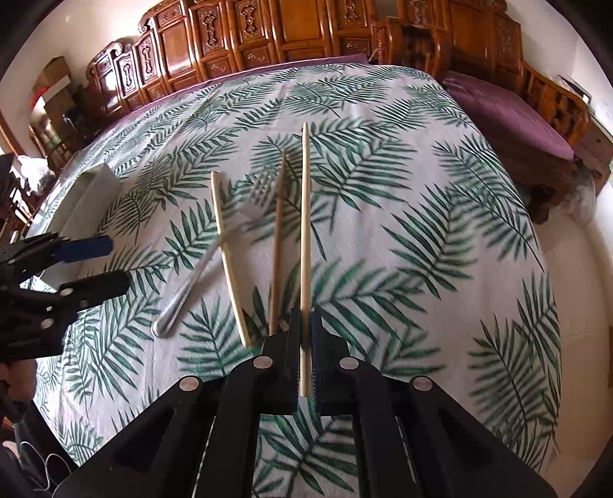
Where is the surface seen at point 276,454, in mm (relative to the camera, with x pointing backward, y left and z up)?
(-108, 18, -120)

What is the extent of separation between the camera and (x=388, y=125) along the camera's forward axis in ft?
0.82

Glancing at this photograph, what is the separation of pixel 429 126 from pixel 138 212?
0.39 metres

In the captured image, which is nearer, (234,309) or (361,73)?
(234,309)

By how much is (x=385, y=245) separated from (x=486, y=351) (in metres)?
0.11

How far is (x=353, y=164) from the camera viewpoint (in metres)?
0.22

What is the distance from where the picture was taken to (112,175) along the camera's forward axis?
258 mm

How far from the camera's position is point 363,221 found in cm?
18.2

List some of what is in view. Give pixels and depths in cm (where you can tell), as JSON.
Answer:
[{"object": "brown chopstick", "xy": [277, 245], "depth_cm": 18.0}, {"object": "purple-cushioned bench", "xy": [509, 111]}, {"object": "fork", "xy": [191, 283], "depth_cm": 17.5}, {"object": "white tray", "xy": [95, 191]}]

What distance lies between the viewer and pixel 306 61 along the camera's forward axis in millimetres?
789

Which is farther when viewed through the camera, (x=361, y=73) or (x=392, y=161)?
(x=361, y=73)

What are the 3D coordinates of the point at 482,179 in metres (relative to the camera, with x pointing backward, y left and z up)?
(-0.189, -0.189, 0.084)

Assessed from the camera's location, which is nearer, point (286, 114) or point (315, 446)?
point (315, 446)

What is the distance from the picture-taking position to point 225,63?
2.820 feet

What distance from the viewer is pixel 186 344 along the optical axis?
0.496 feet

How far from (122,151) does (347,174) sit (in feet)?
1.70

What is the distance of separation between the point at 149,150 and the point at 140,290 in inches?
11.72

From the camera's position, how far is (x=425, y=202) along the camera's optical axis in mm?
183
